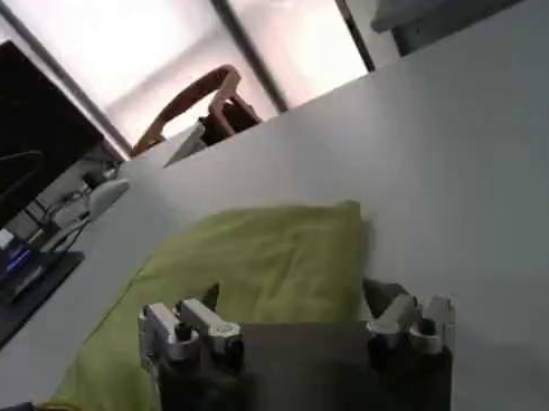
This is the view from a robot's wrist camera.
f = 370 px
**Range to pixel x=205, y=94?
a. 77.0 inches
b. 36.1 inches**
a.

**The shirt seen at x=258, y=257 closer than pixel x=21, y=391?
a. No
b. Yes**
b.

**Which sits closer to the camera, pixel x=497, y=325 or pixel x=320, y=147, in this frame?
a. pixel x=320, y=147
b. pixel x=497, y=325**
b.

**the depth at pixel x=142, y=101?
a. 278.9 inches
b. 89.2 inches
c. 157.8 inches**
b.

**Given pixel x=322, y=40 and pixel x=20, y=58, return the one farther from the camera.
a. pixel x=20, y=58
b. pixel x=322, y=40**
b.

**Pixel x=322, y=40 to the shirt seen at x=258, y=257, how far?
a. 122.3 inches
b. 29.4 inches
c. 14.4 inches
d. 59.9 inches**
d.

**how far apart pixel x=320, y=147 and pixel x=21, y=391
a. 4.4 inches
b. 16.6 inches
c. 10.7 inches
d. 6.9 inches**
b.

